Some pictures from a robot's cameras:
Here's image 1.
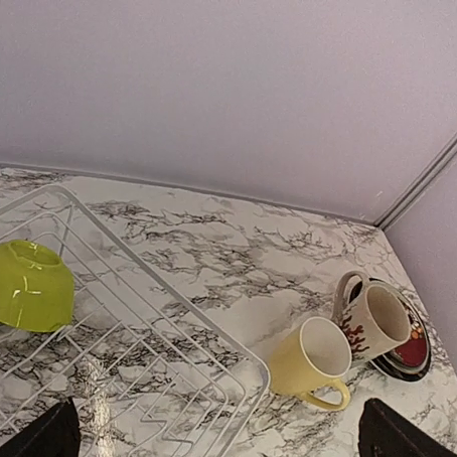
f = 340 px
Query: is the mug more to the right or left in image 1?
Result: right
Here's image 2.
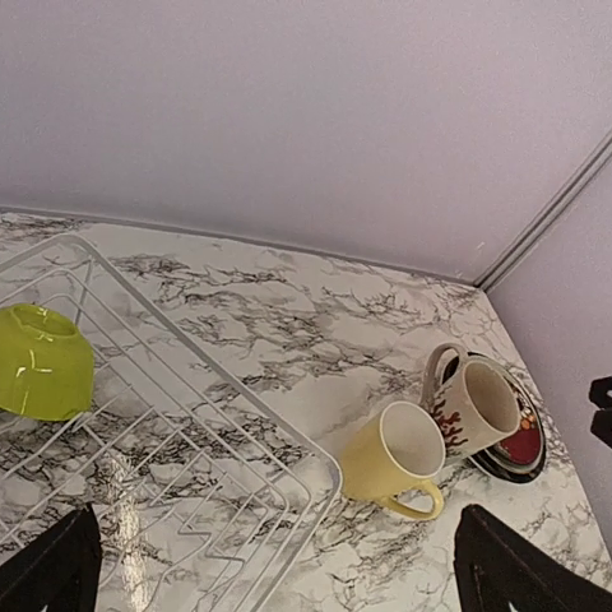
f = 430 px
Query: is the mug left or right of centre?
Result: right
